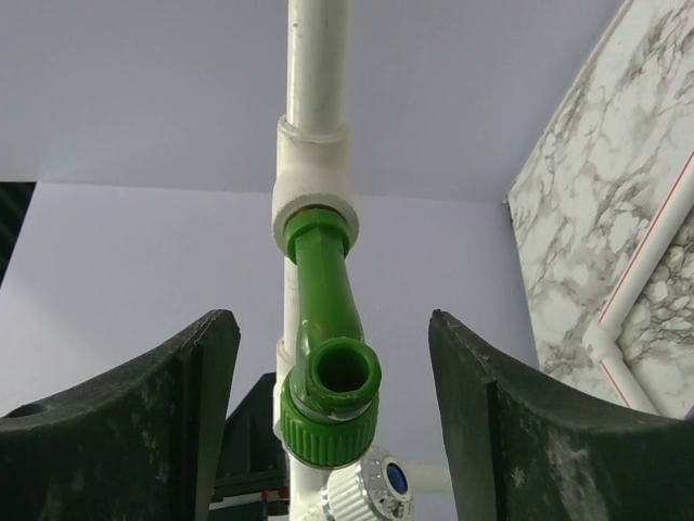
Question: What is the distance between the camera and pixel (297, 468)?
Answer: I'd say 26.5 centimeters.

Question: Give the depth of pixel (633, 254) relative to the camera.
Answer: It's 54.6 centimeters away.

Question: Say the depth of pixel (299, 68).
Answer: I'd estimate 19.1 centimeters.

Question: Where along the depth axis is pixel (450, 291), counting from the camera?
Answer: It's about 87.2 centimeters away.

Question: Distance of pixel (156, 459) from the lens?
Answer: Looks like 8.8 centimeters.

